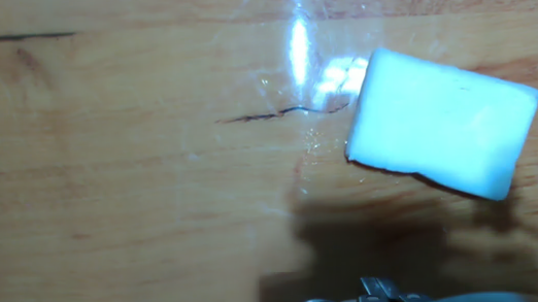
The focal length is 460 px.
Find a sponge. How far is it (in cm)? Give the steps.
Position in the image: (443, 118)
Edge pixels: (359, 101), (522, 146)
Apparent span = sqrt((522 - 359)^2 + (146 - 101)^2) = 169 px
True span ≈ 9.5 cm
Depth = focal length * true span / apparent span = 460 * 9.5 / 169 = 25.9 cm
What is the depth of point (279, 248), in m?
0.303
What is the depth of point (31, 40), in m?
0.291
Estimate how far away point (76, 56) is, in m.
0.291
